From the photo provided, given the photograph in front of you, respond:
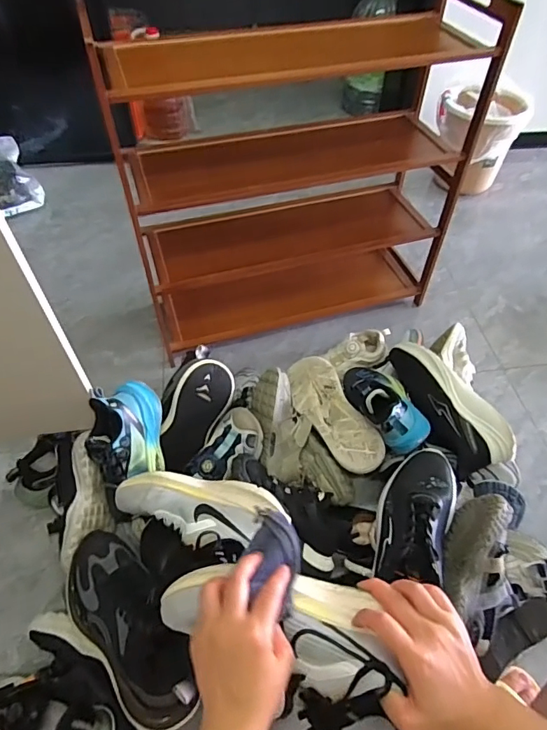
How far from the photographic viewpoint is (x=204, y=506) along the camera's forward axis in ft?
2.257

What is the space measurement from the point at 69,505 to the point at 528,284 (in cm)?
121.6

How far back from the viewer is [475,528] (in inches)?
28.12

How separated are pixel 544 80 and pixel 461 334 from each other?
3.901 feet

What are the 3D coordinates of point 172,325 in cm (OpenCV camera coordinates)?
(-23.9, -9.3, 111.2)

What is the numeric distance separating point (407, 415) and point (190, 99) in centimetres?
149.2

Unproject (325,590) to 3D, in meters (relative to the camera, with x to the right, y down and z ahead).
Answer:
(0.050, 0.216, 0.448)

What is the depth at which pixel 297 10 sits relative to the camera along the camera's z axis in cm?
233.1

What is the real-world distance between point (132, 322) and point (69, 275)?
235 millimetres

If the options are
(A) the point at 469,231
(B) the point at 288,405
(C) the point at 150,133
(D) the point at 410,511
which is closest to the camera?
(D) the point at 410,511

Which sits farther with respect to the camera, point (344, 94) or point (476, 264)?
point (344, 94)

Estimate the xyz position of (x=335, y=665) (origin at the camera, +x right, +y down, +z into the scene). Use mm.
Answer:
(54, 264, 411)

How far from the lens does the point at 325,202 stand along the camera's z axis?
1.191m

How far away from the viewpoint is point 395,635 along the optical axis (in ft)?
1.287

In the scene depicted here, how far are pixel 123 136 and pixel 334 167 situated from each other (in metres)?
0.915

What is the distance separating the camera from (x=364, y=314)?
1.173 m

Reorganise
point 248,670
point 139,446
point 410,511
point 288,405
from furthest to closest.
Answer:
point 288,405 → point 139,446 → point 410,511 → point 248,670

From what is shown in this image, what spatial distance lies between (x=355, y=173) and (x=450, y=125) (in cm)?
60.5

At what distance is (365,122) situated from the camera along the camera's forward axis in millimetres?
989

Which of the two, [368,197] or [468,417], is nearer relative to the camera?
[468,417]

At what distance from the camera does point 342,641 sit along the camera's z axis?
41.9cm

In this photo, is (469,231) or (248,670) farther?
(469,231)

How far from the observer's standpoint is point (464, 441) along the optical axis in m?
0.797
